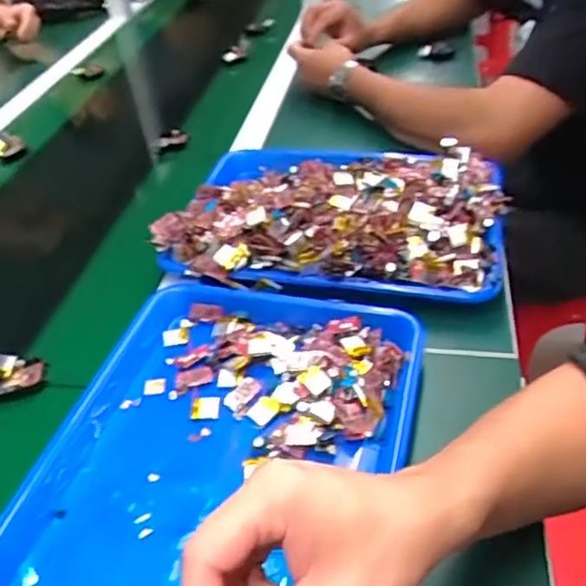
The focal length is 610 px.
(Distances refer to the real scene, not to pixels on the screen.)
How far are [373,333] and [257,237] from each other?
146 millimetres

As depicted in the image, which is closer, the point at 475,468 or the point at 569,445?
the point at 475,468

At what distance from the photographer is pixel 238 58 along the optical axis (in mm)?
1057

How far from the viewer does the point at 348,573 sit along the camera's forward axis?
0.824ft

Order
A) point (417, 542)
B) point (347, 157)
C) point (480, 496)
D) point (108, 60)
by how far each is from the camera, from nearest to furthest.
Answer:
1. point (417, 542)
2. point (480, 496)
3. point (347, 157)
4. point (108, 60)

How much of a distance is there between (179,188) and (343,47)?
697 mm

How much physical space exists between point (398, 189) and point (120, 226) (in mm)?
1164

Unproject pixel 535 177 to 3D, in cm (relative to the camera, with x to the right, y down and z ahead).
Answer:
(31.3, -14.9, 79.2)

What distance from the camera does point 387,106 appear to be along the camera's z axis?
2.682 ft

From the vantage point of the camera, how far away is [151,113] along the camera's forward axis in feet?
4.557

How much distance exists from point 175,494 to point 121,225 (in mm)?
1303

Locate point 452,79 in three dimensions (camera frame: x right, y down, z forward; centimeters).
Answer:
(27.4, -36.6, 105.0)

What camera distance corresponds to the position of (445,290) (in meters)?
0.537

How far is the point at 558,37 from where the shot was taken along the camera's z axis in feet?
2.206

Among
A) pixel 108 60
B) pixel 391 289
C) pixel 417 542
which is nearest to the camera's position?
pixel 417 542

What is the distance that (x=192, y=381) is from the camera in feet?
1.658

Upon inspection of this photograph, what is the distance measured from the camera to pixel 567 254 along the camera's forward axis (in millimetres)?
904

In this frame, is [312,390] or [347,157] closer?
[312,390]

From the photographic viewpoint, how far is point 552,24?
68.6 cm

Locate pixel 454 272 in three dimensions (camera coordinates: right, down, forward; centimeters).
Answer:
(14.7, -1.8, 55.7)

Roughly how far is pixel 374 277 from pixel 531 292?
488 mm

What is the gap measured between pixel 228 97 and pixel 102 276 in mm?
815

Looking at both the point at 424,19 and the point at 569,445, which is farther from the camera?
the point at 424,19
